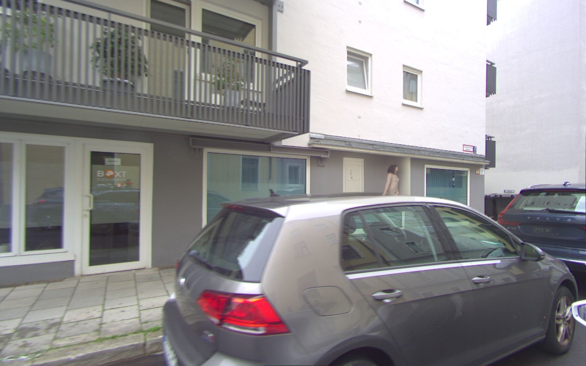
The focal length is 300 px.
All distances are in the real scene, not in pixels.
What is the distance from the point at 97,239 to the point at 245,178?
229 inches

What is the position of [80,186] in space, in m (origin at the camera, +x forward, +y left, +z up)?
(4.62, 3.30, -0.02)

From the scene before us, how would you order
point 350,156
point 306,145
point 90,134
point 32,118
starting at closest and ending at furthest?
point 32,118 < point 90,134 < point 306,145 < point 350,156

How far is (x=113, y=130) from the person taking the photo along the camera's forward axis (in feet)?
15.8

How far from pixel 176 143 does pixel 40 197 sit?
2.07 meters

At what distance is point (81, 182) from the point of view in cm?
464

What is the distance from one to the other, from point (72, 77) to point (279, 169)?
13.2ft

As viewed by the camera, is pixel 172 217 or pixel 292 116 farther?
pixel 172 217

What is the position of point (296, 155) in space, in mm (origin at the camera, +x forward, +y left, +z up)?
(6587, -24, 634)

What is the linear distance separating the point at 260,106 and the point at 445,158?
6.90 m

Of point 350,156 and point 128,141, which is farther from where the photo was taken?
point 350,156

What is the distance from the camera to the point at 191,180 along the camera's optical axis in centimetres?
545

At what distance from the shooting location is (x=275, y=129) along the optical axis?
470 centimetres

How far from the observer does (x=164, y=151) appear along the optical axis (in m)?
5.21

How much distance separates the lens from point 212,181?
586 cm

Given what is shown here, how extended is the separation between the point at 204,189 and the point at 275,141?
172 centimetres

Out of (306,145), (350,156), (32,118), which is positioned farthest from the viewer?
(350,156)

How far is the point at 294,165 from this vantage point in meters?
6.89

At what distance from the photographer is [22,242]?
4.22 meters

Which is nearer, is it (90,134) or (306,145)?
(90,134)

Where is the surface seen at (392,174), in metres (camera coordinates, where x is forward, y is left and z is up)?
(8.43, -2.72, 0.29)

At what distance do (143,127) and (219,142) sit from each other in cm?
129

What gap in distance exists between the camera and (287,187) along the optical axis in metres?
6.74
